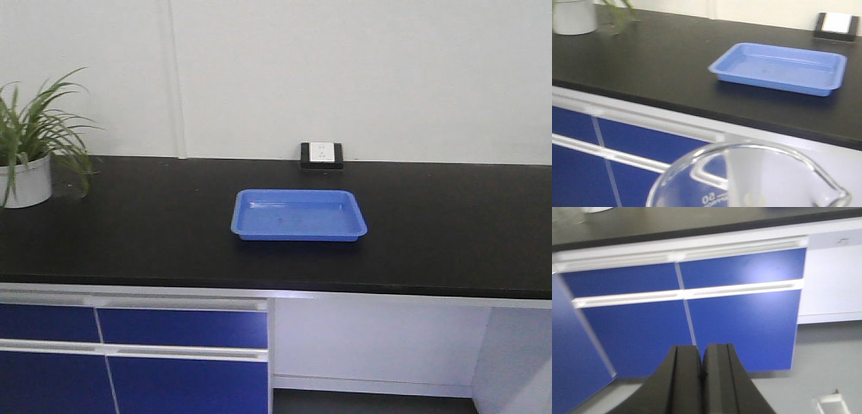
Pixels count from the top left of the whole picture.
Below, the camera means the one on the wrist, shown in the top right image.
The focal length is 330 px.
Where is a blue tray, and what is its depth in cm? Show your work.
Location: (780, 69)
Edge pixels: (716, 59), (843, 77)
Span in pixels = √((843 - 716)² + (77 - 59)²) = 128 px
True span ≈ 33.4 cm
Distance = focal length × true span / span in pixels = 330 × 33.4 / 128 = 86.1 cm
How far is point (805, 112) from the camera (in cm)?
72.8
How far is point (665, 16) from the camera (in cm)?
137.0
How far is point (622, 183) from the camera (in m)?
1.028
